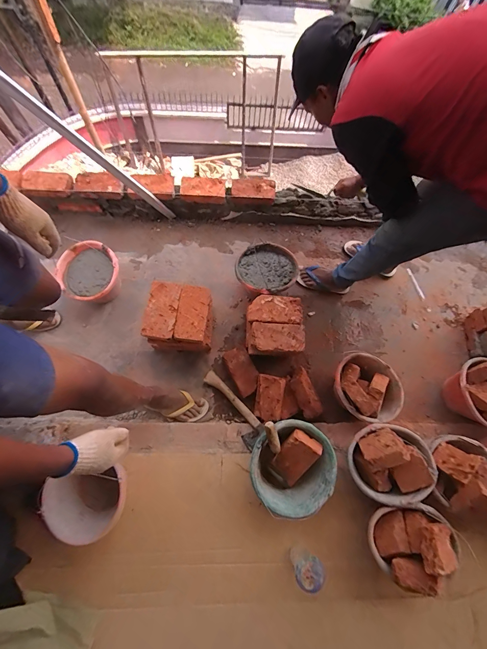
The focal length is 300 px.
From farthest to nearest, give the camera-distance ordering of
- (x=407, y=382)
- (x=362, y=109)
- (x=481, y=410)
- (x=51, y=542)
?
(x=407, y=382), (x=481, y=410), (x=51, y=542), (x=362, y=109)

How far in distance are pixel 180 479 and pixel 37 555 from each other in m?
0.472

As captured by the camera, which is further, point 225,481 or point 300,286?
point 300,286

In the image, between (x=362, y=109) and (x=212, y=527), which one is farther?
(x=212, y=527)

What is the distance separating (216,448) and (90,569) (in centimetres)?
51.9

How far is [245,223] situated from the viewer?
145.2 centimetres

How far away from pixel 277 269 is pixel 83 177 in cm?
92.2

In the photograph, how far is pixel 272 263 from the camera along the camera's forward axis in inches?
49.28

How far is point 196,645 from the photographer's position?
1.090m

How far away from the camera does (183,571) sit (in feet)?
3.119

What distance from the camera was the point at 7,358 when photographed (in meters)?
0.492

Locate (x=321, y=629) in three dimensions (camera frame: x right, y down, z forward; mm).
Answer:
(249, 977, 951)

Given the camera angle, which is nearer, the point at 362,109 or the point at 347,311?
the point at 362,109

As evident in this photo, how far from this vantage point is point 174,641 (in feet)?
3.580

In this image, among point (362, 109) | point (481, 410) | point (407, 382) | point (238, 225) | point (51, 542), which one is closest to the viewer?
point (362, 109)

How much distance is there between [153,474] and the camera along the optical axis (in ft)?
3.457

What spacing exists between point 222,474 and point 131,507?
0.322 metres

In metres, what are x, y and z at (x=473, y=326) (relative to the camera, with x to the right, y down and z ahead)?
(0.982, 0.010, 1.266)

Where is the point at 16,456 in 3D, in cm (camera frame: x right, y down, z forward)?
(-31.8, 18.5, 41.7)

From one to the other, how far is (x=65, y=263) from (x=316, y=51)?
1093mm

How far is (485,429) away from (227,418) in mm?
927

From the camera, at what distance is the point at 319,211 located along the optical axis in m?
1.430

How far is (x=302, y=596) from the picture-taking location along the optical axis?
1.002 m
